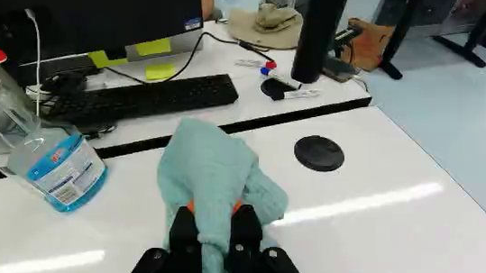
width of the round black grommet = 0.092 m
the keyboard compared to the round black grommet, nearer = the round black grommet
direct distance the keyboard–the round black grommet = 0.376 m
